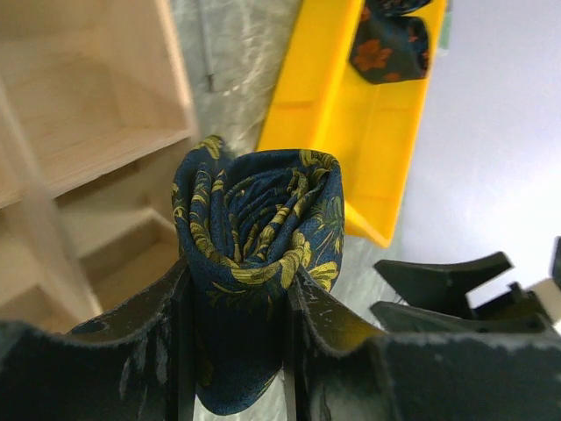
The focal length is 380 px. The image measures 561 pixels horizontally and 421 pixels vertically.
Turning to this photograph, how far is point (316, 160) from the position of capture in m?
0.17

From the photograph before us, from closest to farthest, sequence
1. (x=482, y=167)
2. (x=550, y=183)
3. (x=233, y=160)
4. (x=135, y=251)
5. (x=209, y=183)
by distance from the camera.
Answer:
(x=209, y=183) → (x=233, y=160) → (x=135, y=251) → (x=550, y=183) → (x=482, y=167)

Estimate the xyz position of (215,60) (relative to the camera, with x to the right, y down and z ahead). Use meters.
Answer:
(-0.046, -0.104, 0.262)

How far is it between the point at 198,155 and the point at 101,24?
9.9 cm

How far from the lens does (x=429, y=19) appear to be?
0.51 m

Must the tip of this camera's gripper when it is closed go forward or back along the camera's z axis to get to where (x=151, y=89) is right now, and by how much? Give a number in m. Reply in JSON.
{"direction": "forward", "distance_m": 0.034}

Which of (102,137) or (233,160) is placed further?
(102,137)

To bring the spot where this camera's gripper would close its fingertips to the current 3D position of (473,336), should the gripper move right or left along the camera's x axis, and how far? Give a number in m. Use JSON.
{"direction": "right", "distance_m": 0.032}

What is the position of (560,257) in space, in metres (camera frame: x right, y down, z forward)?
(0.229, 0.039, 0.320)

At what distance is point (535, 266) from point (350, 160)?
0.45 m

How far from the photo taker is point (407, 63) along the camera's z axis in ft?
1.44

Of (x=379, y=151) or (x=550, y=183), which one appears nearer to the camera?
(x=379, y=151)

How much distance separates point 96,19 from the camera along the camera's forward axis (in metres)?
0.19

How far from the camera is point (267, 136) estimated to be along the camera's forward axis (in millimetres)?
311

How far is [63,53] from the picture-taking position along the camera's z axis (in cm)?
17.6

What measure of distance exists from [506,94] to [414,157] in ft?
0.61

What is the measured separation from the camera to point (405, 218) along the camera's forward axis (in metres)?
0.81

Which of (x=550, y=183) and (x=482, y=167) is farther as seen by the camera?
(x=482, y=167)

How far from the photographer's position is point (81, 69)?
0.18 m

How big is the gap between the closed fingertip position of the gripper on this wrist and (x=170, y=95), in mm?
87

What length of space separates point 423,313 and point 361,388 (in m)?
0.30

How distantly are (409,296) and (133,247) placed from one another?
0.28 metres

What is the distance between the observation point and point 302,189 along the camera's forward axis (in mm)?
152

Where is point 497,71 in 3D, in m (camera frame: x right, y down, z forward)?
(0.379, -0.243, 0.679)

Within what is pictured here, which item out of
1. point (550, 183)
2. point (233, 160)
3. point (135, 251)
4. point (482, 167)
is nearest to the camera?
point (233, 160)

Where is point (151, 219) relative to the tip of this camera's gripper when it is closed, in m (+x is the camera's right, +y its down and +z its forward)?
(-0.068, -0.013, 0.086)

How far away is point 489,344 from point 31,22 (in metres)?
0.21
